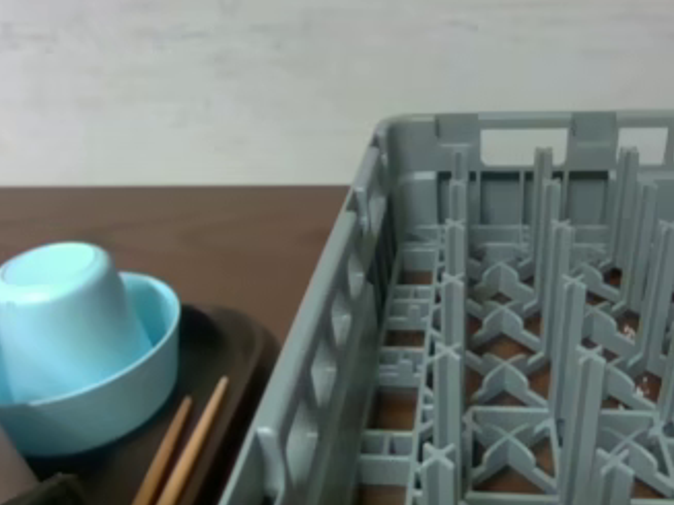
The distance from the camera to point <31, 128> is 64.9 cm.
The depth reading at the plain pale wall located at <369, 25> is 54.1 cm.
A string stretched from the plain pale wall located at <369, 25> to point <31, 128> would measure 33.0 cm.
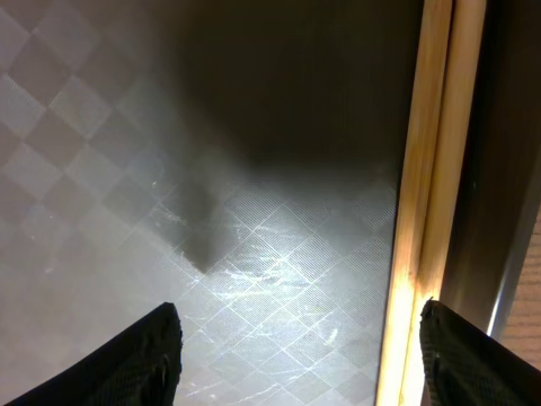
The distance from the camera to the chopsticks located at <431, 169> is 9.4 cm.
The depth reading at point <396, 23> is 8.7 cm.
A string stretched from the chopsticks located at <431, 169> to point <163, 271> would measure 8.5 cm.
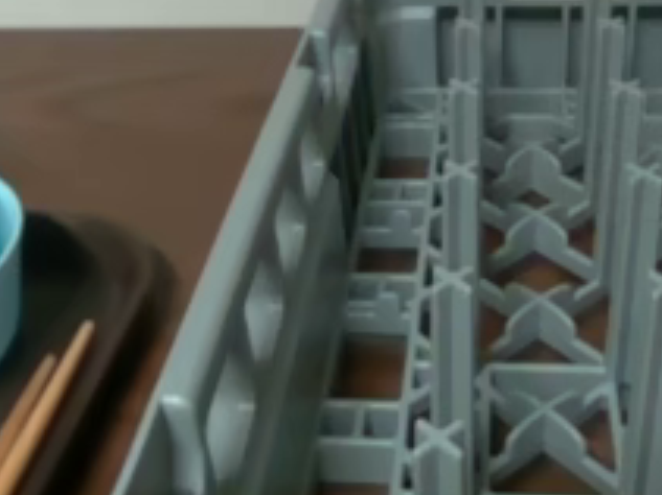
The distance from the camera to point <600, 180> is 40.9 cm.
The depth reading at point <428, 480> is 21.7 cm.
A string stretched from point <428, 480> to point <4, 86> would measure 42.4 cm.
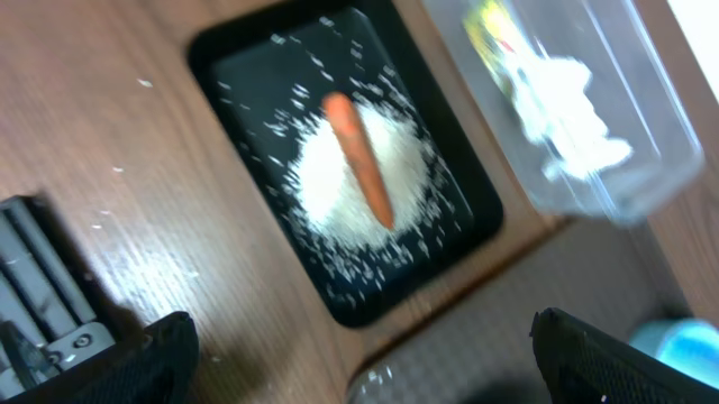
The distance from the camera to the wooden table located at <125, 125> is 29.5 cm.
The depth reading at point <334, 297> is 32.8 cm.
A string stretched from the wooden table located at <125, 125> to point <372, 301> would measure 25.9 cm.
